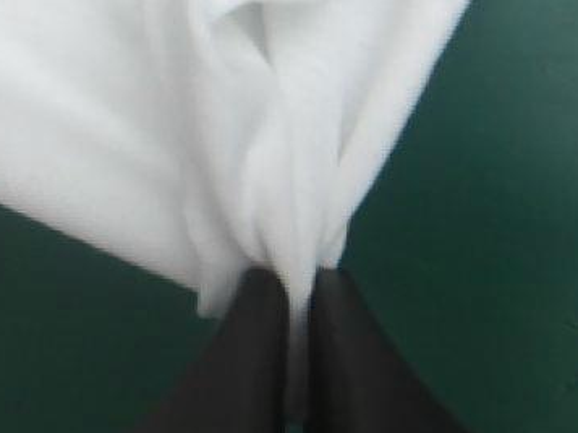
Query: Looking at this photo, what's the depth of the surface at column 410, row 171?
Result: around 0.179 meters
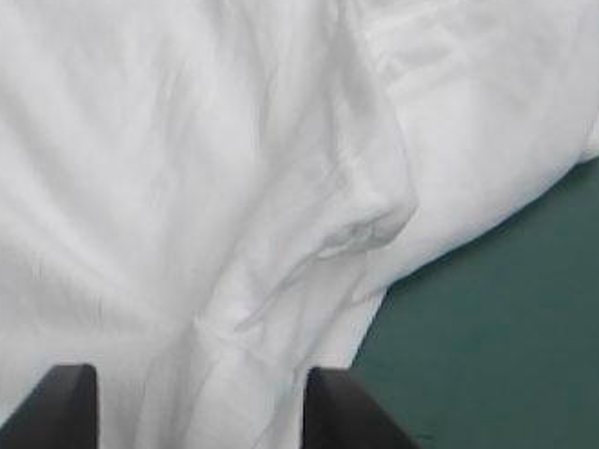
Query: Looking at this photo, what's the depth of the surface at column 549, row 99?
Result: around 0.287 meters
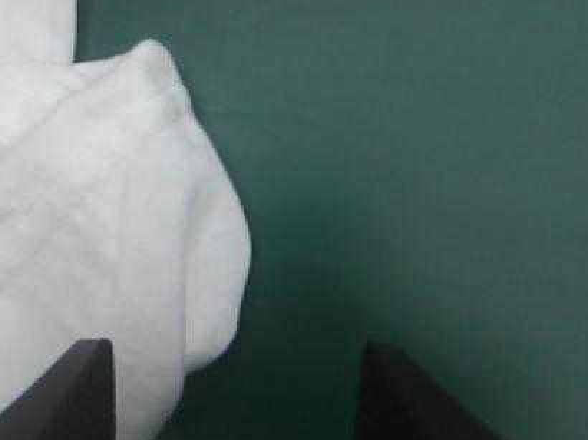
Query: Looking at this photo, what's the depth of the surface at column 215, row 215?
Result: around 0.152 meters
